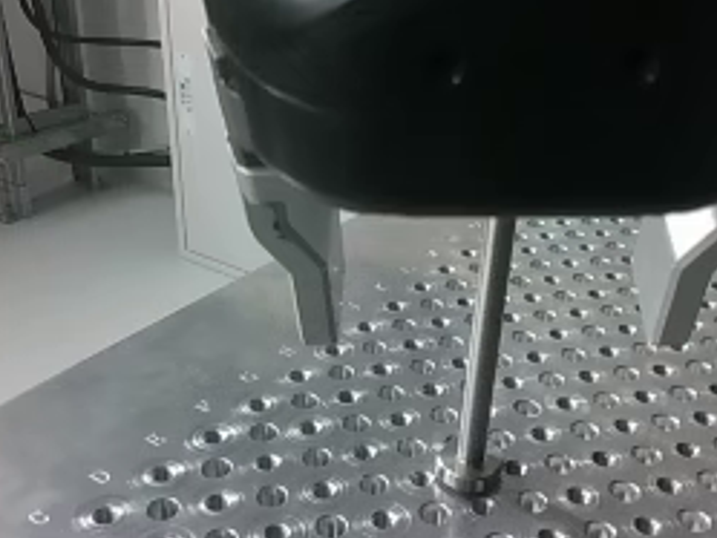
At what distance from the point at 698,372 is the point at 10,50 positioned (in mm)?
1876

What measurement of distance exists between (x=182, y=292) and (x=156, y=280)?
0.07 m

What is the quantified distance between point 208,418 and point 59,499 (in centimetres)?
5.0

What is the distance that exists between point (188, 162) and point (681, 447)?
5.110 ft

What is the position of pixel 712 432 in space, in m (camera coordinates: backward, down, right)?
(-0.273, 0.053, 0.113)

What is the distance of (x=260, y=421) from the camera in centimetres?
27.2

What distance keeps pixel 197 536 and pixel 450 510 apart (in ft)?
0.22

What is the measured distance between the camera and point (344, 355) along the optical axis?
30.7 centimetres

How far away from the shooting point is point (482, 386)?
0.766 feet

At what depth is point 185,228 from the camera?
1819 mm

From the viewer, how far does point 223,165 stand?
1694 millimetres

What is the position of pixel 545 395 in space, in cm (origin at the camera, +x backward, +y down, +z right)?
(-28.9, 4.2, 6.3)

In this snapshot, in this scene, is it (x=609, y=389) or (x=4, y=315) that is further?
(x=4, y=315)

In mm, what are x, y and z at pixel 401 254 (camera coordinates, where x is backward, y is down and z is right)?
(-379, -6, 19)

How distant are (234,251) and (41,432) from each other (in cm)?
151.6

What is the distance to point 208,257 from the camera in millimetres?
1816

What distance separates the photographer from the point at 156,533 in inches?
9.03

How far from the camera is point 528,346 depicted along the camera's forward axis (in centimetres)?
31.6

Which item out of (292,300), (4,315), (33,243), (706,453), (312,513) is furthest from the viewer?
(33,243)

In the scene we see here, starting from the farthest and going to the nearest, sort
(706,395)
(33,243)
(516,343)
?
(33,243) > (516,343) > (706,395)

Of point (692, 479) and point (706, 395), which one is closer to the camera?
point (692, 479)

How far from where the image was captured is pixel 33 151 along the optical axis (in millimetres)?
1933

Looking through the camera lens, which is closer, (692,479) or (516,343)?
(692,479)
